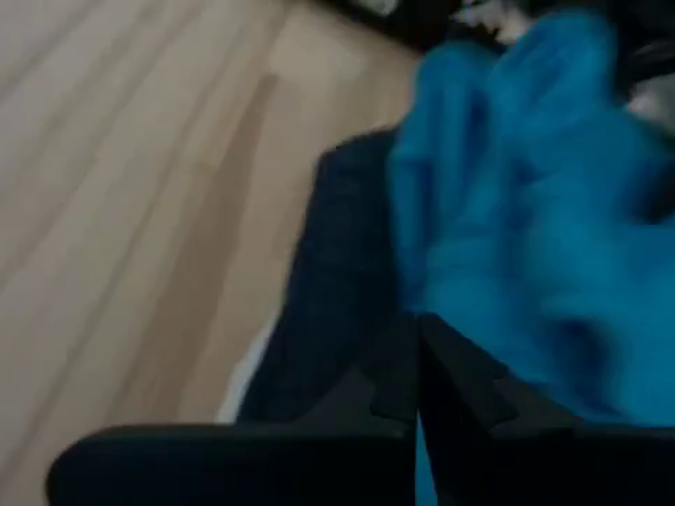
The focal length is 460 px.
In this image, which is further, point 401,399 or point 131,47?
point 131,47

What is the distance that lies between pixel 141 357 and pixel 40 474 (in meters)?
0.06

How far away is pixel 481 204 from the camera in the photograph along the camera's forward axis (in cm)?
16.1

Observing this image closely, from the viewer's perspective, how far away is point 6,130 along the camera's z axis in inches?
10.25

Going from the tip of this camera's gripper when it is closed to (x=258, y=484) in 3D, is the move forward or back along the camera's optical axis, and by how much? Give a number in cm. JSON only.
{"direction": "back", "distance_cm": 7.1}

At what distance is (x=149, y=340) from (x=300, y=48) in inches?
10.55

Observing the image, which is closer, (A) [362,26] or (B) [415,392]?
(B) [415,392]

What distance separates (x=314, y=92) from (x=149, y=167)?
0.14 m

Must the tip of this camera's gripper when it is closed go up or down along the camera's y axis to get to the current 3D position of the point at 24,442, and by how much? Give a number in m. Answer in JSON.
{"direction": "down", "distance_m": 0.055}

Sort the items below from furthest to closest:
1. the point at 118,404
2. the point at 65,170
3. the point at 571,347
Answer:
the point at 65,170, the point at 118,404, the point at 571,347

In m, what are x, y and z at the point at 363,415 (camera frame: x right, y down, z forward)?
(0.004, 0.021, 0.060)

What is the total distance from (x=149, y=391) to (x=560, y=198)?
0.19 meters

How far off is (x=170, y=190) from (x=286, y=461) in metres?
0.26

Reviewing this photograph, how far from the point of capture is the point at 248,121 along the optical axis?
32.1cm

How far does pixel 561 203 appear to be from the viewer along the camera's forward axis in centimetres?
15.1

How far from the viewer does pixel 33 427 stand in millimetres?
196

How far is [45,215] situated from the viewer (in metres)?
0.24

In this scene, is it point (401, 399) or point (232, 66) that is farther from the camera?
point (232, 66)

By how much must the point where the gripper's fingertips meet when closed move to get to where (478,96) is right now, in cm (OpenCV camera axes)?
(3.3, -8.1, 6.4)

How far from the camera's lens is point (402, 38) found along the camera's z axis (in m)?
0.43

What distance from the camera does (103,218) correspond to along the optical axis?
0.828ft

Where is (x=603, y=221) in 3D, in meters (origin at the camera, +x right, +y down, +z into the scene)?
(0.092, -0.011, 0.147)

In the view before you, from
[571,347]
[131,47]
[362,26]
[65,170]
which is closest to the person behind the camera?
[571,347]

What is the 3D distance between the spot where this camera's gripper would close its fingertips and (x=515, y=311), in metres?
0.06

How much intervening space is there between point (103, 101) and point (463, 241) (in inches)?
9.57

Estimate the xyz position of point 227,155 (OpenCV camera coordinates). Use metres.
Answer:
(-0.070, -0.063, 0.301)

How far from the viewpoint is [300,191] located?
0.30 meters
